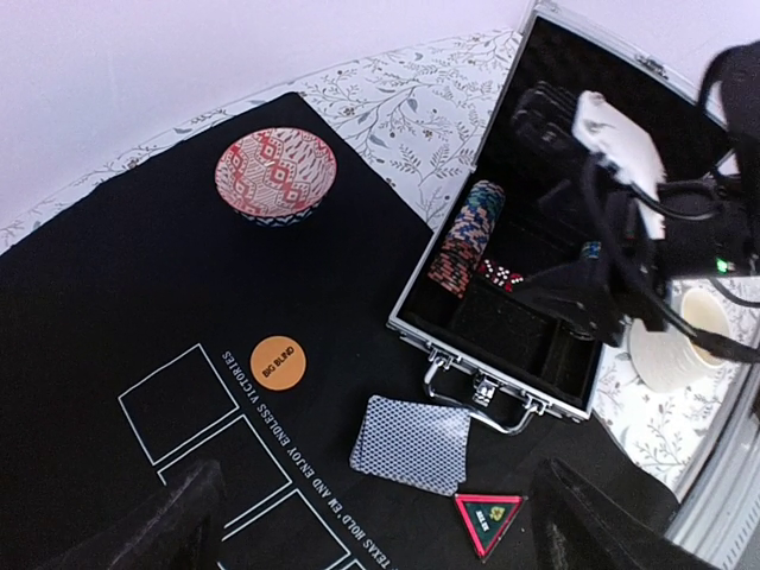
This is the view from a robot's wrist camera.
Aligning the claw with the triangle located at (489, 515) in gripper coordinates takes 9.6 centimeters to the right and 22.1 centimeters down.
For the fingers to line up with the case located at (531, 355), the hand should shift 14.7 centimeters to the right.
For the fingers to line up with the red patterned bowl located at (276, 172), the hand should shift 11.0 centimeters to the left.
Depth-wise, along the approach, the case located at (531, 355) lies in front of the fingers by 23.7 centimeters.
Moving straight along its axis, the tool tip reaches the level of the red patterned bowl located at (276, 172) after 36.5 centimeters.
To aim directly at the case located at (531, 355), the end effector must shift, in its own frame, down.
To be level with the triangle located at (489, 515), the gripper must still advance 11.9 centimeters.
